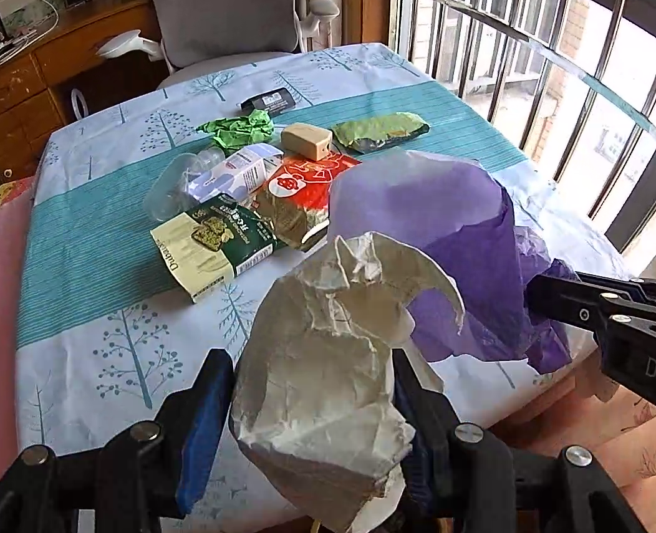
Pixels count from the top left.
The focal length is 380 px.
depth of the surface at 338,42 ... 111.5 cm
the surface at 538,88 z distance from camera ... 66.8 cm
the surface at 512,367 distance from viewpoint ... 29.5 cm
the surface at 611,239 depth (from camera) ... 66.1 cm
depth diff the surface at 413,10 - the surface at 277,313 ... 80.0 cm
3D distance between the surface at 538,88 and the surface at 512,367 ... 66.5 cm
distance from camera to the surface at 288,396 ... 9.3 cm
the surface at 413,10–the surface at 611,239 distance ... 80.3 cm
